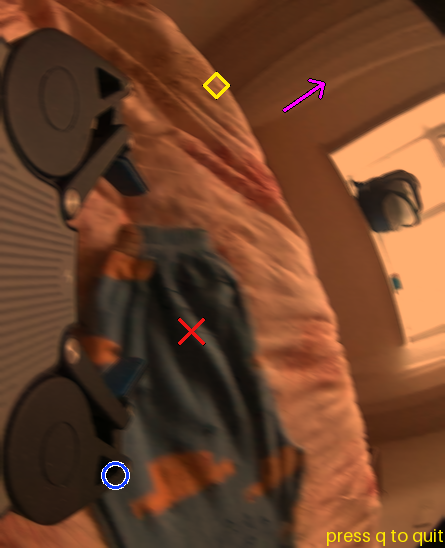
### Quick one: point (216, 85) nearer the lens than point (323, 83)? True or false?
True.

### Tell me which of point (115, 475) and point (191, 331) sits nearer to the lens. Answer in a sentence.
That would be point (115, 475).

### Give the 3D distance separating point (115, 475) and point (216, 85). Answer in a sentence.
They're about 47.8 centimetres apart.

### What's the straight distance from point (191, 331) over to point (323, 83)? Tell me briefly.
Best guess: 157.9 centimetres.

